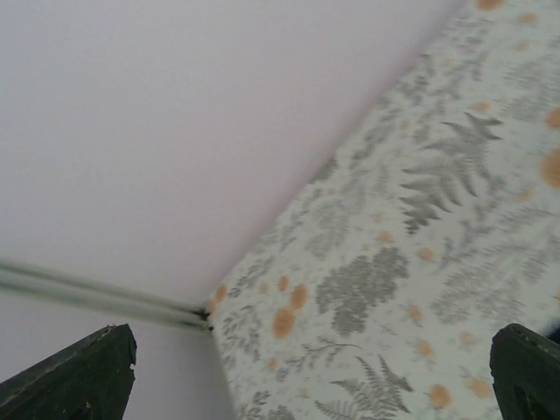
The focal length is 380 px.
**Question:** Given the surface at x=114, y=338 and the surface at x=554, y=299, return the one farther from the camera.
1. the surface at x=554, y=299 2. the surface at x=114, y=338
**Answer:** 1. the surface at x=554, y=299

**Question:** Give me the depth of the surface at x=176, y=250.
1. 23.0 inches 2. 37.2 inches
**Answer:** 1. 23.0 inches

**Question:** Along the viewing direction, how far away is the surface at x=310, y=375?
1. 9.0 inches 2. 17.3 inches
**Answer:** 2. 17.3 inches

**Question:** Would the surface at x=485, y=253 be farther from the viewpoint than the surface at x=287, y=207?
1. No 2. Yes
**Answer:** 1. No

